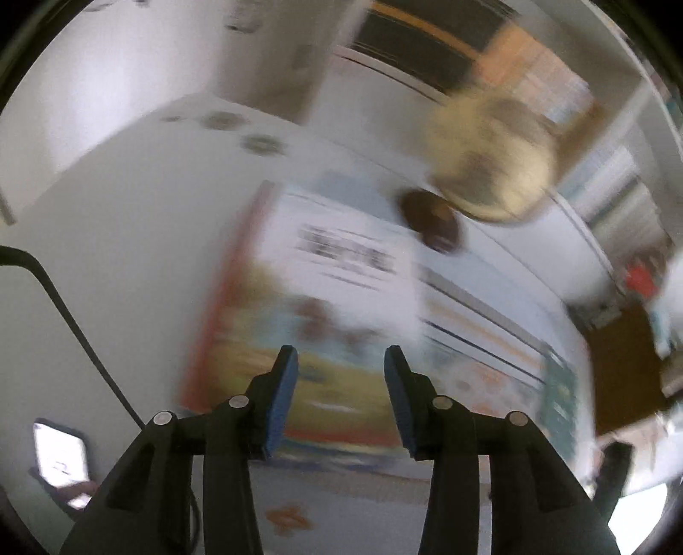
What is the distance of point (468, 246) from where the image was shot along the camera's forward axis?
17.33 inches

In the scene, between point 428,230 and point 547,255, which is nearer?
point 428,230

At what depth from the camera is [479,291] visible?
38.5 cm

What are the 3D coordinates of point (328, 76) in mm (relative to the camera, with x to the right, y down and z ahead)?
(-17, -359, 348)

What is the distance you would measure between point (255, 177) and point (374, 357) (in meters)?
0.29

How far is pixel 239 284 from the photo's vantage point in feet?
0.60

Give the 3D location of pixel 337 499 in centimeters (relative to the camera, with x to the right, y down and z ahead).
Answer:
(-0.1, 19.1, 17.4)

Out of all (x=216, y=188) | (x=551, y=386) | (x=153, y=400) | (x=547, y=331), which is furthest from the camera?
(x=547, y=331)

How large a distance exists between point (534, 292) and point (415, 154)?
40.4 cm

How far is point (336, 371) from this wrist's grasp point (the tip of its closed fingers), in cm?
5.5

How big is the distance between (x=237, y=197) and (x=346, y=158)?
22.9cm

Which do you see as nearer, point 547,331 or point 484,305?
point 484,305

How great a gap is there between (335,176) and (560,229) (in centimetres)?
49.0

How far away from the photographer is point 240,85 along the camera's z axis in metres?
0.41

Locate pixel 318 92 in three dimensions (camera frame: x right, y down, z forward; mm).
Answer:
(-36, -345, 379)

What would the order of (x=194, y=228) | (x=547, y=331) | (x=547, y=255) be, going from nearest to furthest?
(x=194, y=228), (x=547, y=331), (x=547, y=255)

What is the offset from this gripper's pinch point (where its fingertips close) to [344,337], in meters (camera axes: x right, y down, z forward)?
(0.004, 0.005, 0.063)

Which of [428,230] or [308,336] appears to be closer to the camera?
[308,336]

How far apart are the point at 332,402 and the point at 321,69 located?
502 millimetres

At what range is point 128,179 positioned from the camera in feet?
0.84

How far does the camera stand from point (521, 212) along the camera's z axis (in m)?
0.27

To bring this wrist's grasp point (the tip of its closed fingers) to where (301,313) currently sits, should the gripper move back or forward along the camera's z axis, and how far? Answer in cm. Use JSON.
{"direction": "forward", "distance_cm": 5.9}

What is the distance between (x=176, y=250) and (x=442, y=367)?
0.33 meters

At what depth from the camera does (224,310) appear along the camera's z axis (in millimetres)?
169

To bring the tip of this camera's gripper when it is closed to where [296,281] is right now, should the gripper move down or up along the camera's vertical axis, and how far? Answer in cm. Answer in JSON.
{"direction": "up", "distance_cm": 3.7}

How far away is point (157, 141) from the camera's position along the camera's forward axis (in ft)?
1.01

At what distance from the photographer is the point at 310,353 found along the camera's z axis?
0.18 metres
